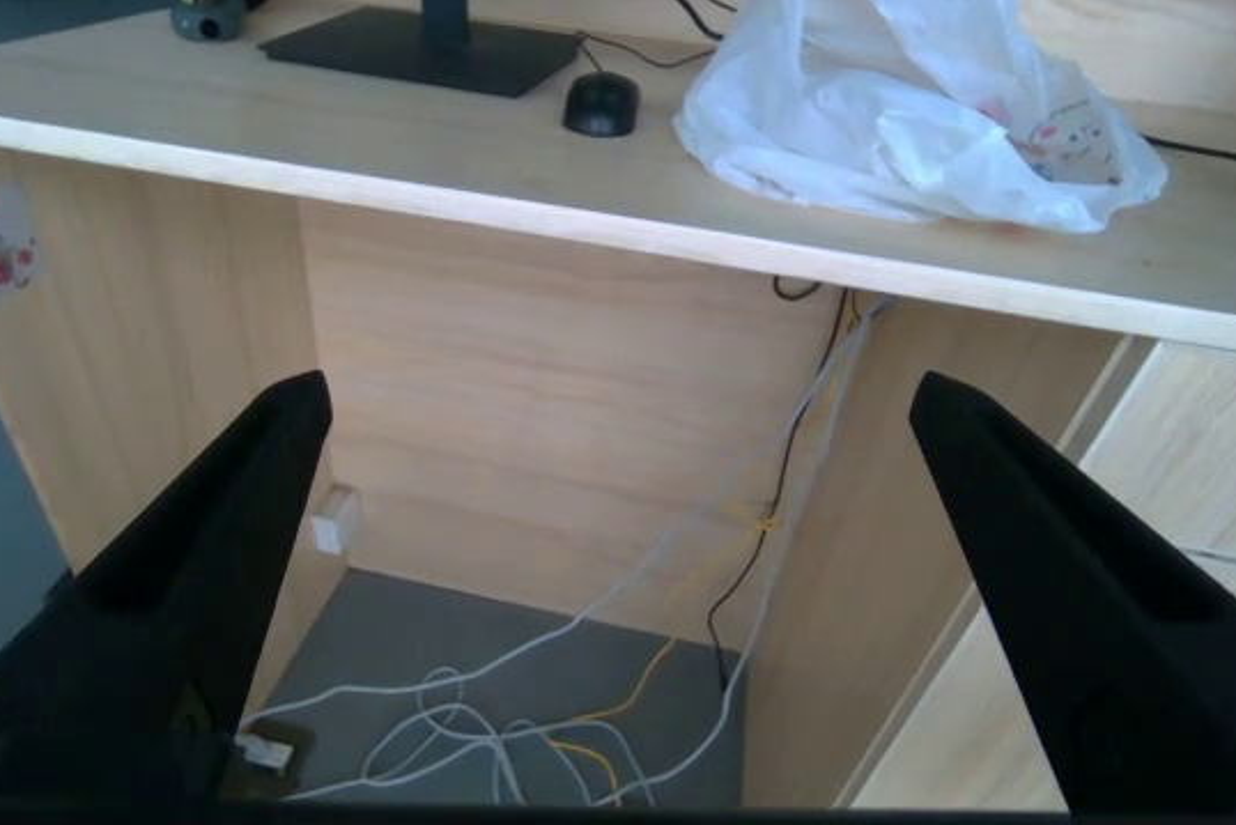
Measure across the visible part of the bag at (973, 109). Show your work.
True span ~ 26.4 cm
Endpoints: (692, 89), (1127, 121)
Span in pixels = sqrt((1127 - 692)**2 + (121 - 89)**2) = 436 px
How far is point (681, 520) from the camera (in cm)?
112.4
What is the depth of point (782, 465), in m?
1.008
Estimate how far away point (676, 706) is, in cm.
117.9
